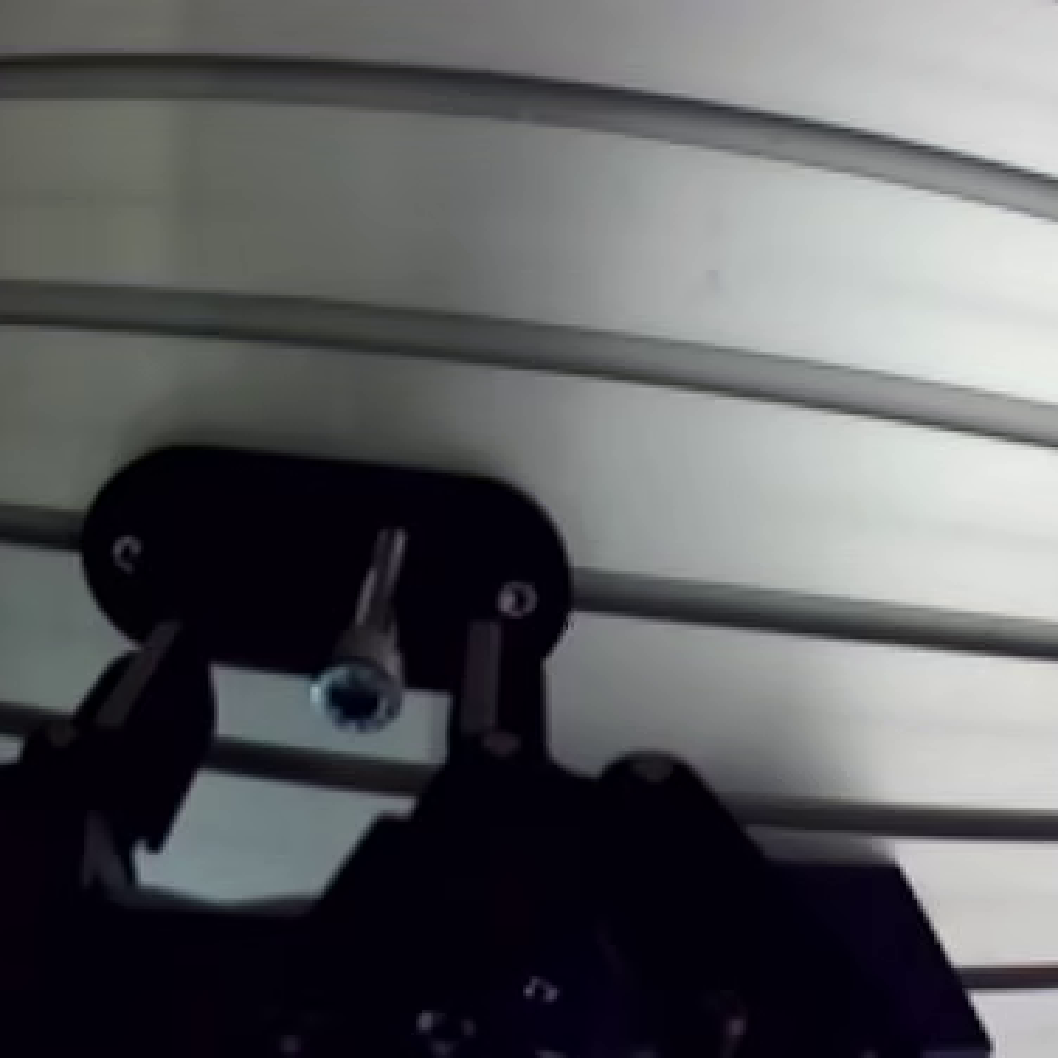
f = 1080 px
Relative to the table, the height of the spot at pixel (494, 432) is 0.000 metres.
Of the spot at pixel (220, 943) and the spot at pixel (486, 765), the spot at pixel (220, 943) is higher.
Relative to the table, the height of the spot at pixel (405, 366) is 0.000 metres.
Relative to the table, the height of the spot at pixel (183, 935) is 0.135 metres.
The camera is 0.217 metres above the table.
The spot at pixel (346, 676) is 0.054 metres above the table.
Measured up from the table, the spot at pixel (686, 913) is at 0.127 metres.
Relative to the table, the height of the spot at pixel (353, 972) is 0.142 metres.
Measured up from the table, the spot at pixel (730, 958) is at 0.135 metres.
